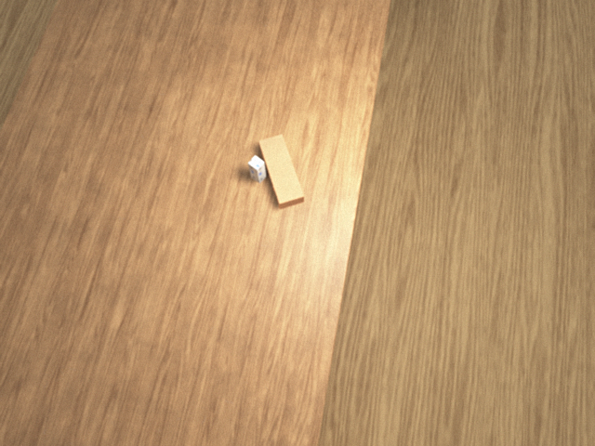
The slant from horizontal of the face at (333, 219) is 0 degrees.
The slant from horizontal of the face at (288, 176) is 0 degrees.
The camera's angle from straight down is 18 degrees.
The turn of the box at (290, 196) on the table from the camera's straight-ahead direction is 19 degrees.
